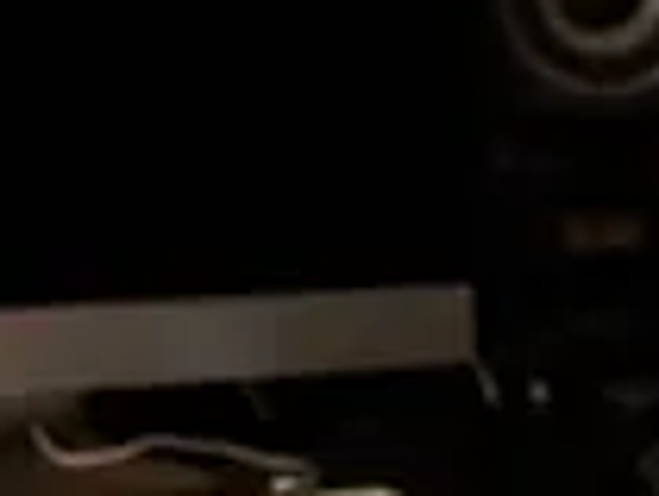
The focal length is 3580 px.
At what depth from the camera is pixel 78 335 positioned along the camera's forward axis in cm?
254

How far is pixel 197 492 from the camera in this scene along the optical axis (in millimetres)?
2472

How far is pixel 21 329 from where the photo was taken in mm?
2523

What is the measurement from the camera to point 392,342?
2.65 m

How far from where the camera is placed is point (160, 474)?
2541mm

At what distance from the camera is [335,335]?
8.62ft
